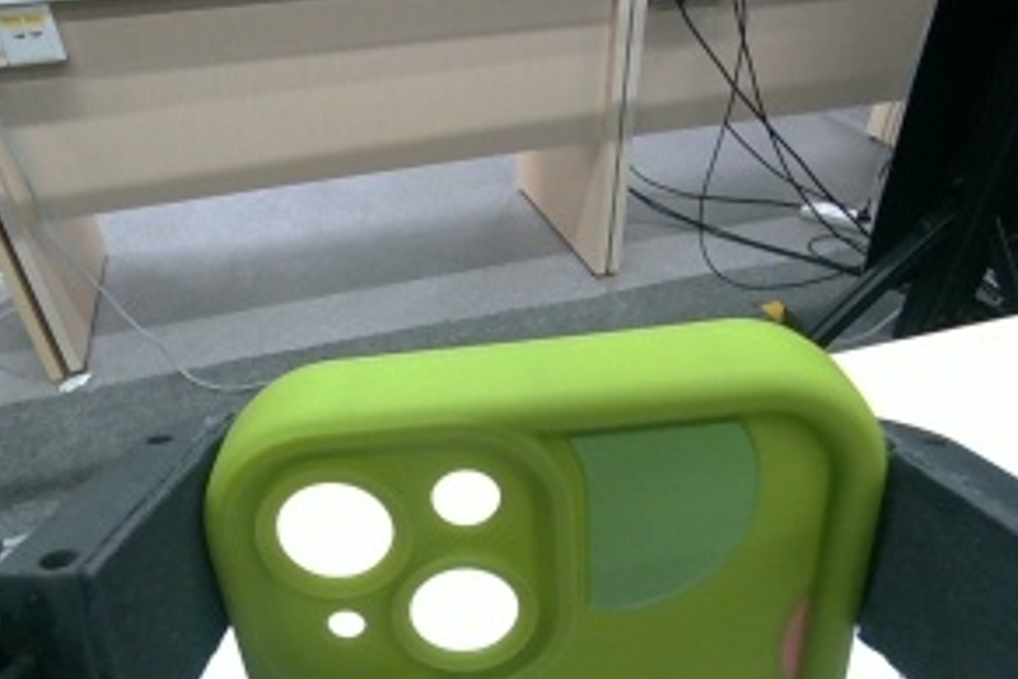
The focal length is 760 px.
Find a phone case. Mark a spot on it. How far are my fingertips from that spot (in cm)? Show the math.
Where the fingertips would meet: at (534, 453), depth ≈ 11.4 cm
Phone case: at (540, 530), depth ≈ 7.6 cm
Forward = object depth − fingertip depth = 7.6 − 11.4 = -3.8 cm
Right of the fingertips ≈ -0.3 cm
Down from the fingertips ≈ 0.5 cm
Distance = √(forward² + right² + down²) = √((-3.8)² + (-0.3)² + 0.5²) = 3.8 cm
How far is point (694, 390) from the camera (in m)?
0.07
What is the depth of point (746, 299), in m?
1.68
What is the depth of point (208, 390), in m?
1.54
